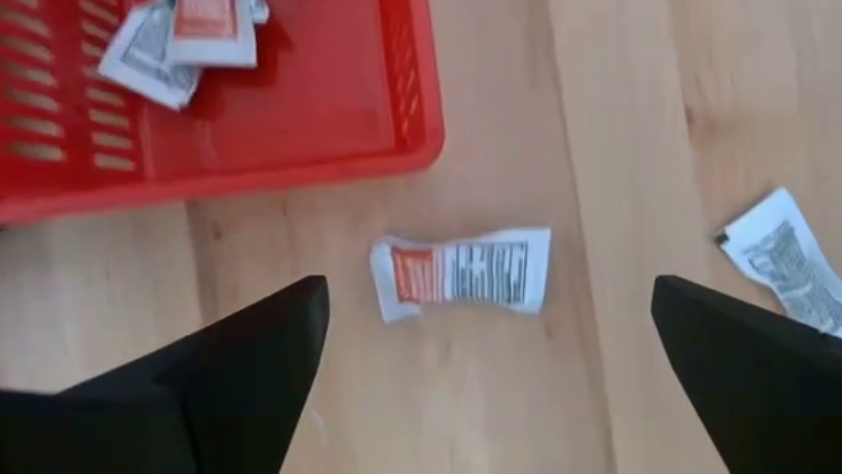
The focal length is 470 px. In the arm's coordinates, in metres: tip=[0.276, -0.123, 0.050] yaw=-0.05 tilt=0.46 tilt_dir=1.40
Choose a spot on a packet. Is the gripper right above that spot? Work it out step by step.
Packet: at (461, 272)
Spot straight below the gripper: (475, 290)
Gap right in the picture ≈ -0.004 m
Gap up in the picture ≈ 0.007 m
Picture right, in the arm's axes = (cos(yaw), sin(yaw)) = (cos(-0.05), sin(-0.05)) = (0.999, -0.050)
Picture up, in the arm's axes = (-sin(yaw), cos(yaw)) = (0.050, 0.999)
Move = gap right * picture right + gap up * picture up = -0.004 * (0.999, -0.050) + 0.007 * (0.050, 0.999) = (-0.004, 0.007) m
Target = tip + move = (0.276, -0.123) + (-0.004, 0.007) = (0.272, -0.116) m
Distance to move = sqrt((-0.004)^2 + 0.007^2) = 0.008 m
Lined up (within 0.02 m)? 0.008 < 0.02, so yes
